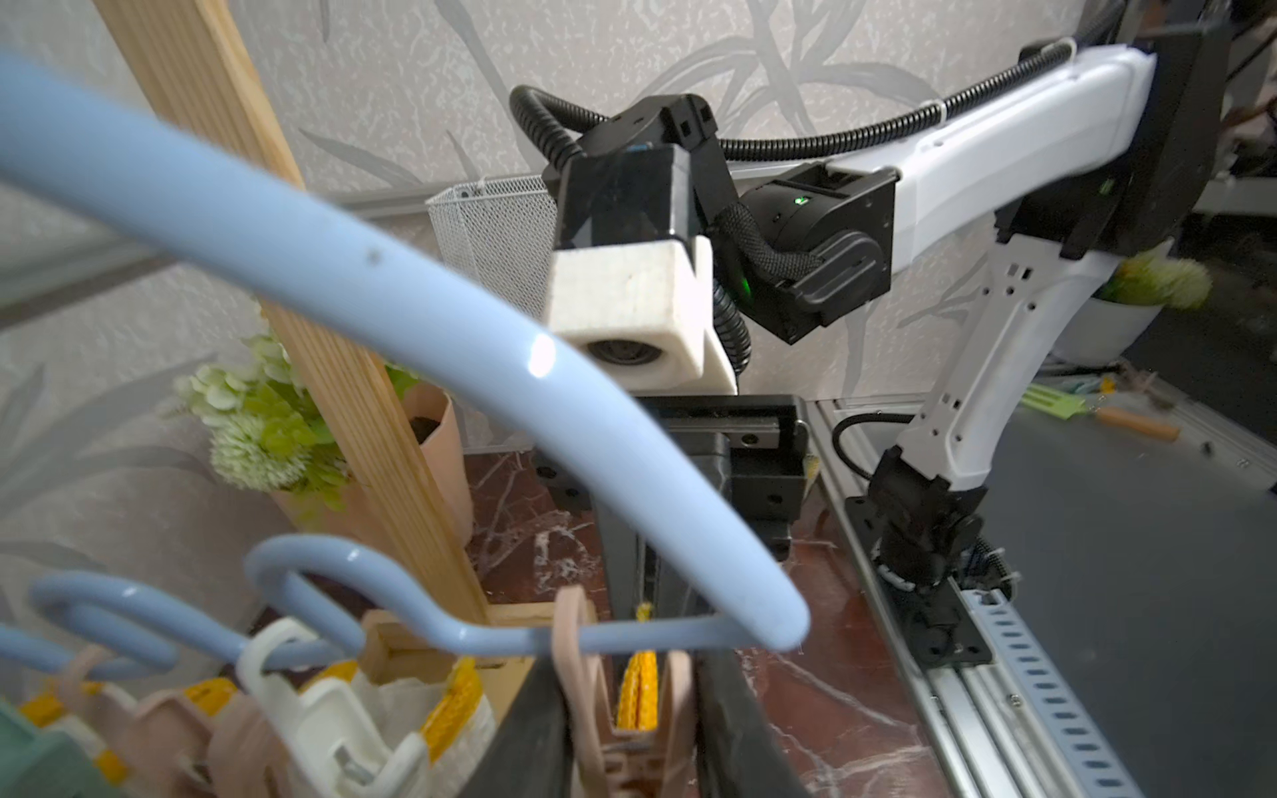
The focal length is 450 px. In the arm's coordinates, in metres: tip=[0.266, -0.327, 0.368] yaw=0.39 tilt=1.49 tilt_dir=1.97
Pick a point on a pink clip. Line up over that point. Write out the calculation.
Pink clip: pixel (588, 664)
Where the gripper would land: below the image
Error right in the image ~ -0.007 m
Error up in the image ~ -0.013 m, after correcting for the viewing angle (in raw pixels, the point is above the landing spot)
Image right, in the arm's axes = (cos(yaw), sin(yaw)) = (cos(0.39), sin(0.39)) = (0.925, 0.380)
Image up, in the arm's axes = (-sin(yaw), cos(yaw)) = (-0.380, 0.925)
Move = error right * image right + error up * image up = -0.007 * (0.925, 0.380) + (-0.013) * (-0.380, 0.925) = (-0.002, -0.015) m
Goal = tip + move = (0.266, -0.327) + (-0.002, -0.015) = (0.264, -0.342) m
Length of the move = sqrt((-0.002)**2 + (-0.015)**2) = 0.015 m
Lined up already (within 0.02 m)? 0.015 < 0.02, so yes
